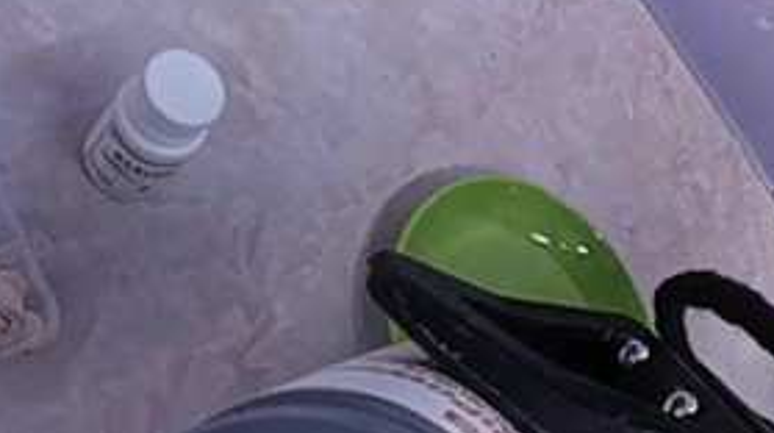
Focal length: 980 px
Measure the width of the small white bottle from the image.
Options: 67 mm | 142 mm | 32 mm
32 mm

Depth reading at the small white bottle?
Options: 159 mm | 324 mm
324 mm

